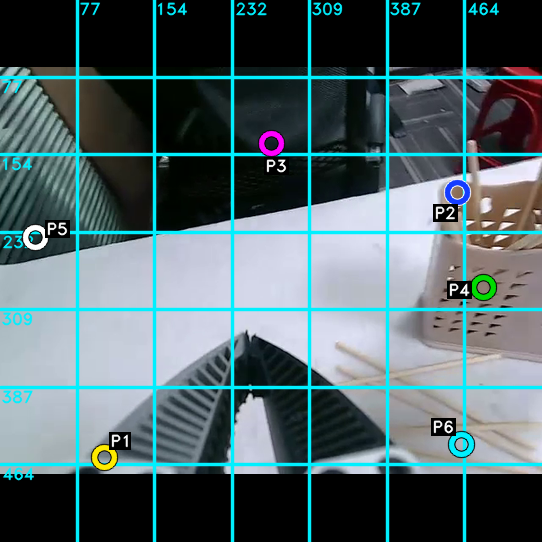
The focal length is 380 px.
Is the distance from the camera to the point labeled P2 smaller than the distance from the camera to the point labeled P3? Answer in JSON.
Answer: {"estimate": true}
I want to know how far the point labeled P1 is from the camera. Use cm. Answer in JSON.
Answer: {"estimate_cm": 8.2}
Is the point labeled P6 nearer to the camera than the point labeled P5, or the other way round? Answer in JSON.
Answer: {"estimate": "point labeled P6"}
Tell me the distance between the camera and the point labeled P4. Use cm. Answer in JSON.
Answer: {"estimate_cm": 29.8}
